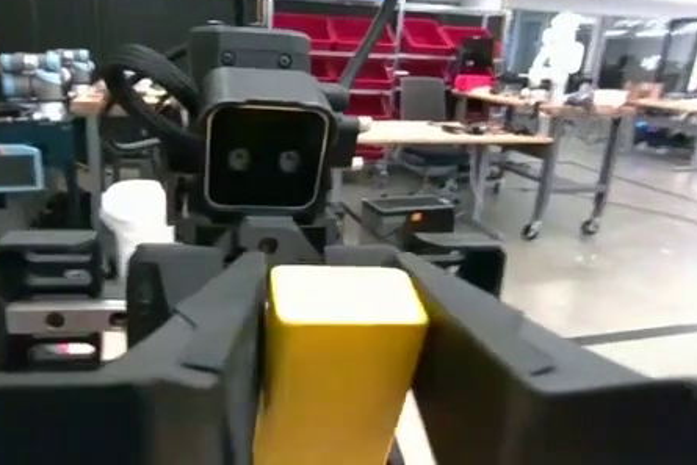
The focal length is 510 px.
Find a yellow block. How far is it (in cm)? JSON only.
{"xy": [345, 310], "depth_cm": 8.2}
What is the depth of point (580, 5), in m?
5.600
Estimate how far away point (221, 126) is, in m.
0.182
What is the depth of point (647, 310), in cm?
283.7
